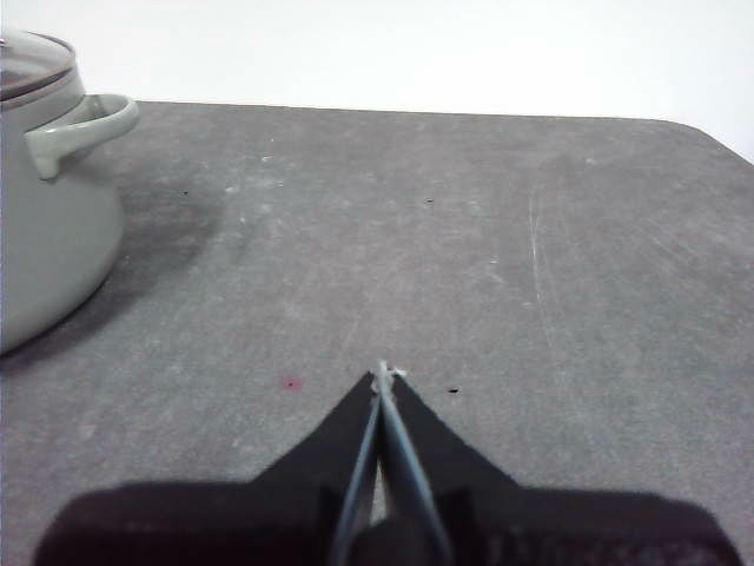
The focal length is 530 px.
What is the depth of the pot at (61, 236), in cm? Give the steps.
Physical size ≈ 15.9 cm
Opposite edges: (68, 46), (68, 311)
Size in pixels = 311 − 46 = 265 px
Depth = focal length × physical size ÷ size in pixels = 530 × 15.9 ÷ 265 = 31.8 cm
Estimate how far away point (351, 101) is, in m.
0.727
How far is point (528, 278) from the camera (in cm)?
38.9
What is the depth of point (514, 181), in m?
0.541
